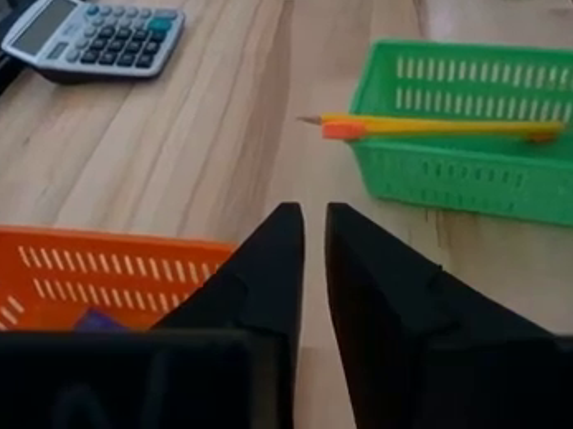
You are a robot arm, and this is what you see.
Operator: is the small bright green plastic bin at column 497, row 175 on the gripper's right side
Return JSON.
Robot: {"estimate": true}
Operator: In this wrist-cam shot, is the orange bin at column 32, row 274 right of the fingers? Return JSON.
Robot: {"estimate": false}
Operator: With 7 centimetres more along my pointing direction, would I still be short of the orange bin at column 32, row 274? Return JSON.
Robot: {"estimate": true}
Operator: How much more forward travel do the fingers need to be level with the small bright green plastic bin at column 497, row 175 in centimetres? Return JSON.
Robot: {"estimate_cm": 16.1}
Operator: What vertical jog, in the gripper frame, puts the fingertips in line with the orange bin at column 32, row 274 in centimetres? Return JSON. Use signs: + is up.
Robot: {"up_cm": -11.5}
